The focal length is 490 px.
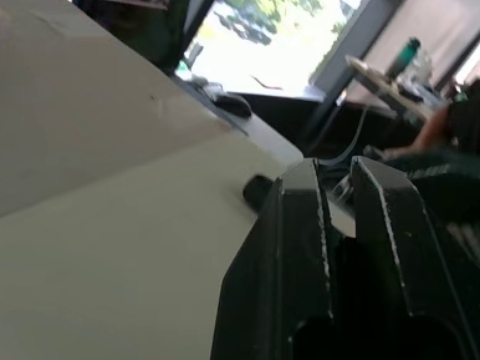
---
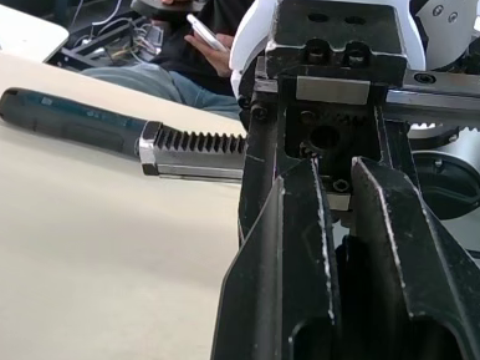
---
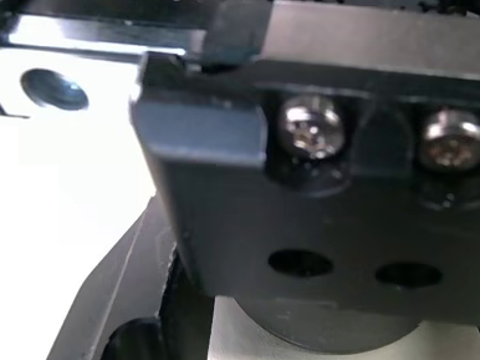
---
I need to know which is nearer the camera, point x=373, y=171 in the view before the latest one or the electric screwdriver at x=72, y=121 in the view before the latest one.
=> Point x=373, y=171 in the view before the latest one
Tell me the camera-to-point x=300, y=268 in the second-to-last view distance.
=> Around 6.2cm
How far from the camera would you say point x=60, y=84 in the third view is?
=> Around 6.5cm
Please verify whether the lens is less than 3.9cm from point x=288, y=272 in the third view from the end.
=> No
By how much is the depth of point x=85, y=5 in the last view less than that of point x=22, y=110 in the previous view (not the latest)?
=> 42.5cm
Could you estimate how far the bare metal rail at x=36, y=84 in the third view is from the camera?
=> Around 6.4cm
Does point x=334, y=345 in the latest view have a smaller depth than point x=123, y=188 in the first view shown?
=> Yes
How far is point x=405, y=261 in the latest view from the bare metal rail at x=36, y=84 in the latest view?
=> Around 5.0cm
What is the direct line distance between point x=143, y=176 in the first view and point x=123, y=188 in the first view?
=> Around 3.6cm
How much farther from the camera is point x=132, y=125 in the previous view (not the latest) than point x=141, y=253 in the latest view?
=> 43.4cm
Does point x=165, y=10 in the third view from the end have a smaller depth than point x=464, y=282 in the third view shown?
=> No
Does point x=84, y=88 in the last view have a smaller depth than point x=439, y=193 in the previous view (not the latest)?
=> Yes
